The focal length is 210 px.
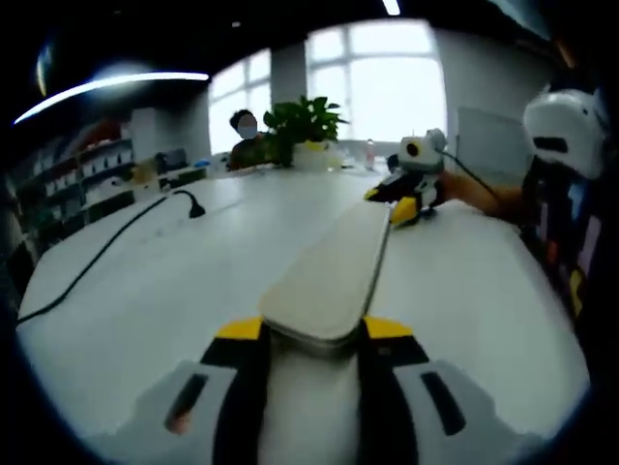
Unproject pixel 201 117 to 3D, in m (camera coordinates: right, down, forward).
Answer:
(-2.596, -2.555, 3.530)

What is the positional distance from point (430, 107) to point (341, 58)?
4.585 feet

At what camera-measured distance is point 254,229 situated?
0.289 metres

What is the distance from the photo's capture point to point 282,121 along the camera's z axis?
0.871 m

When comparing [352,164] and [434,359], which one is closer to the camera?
[434,359]

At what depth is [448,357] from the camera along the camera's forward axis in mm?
89

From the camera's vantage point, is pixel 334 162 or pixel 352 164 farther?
pixel 352 164

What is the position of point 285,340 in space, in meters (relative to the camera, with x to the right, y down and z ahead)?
(-0.020, 0.071, 0.116)

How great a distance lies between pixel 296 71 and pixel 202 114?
252.6cm

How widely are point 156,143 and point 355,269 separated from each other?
5446mm

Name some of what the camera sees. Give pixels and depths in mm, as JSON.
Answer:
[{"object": "gooseneck microphone", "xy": [193, 205], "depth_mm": 350}, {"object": "white table", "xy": [146, 281], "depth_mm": 163}, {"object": "potted plant", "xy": [305, 120], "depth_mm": 844}]

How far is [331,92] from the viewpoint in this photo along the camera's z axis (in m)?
2.358

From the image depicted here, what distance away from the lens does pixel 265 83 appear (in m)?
2.722

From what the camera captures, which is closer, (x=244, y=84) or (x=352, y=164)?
(x=352, y=164)

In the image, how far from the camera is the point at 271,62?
2.454 meters

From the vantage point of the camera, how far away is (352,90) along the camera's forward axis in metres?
2.232

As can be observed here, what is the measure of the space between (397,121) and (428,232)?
2511mm

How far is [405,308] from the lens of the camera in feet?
0.448
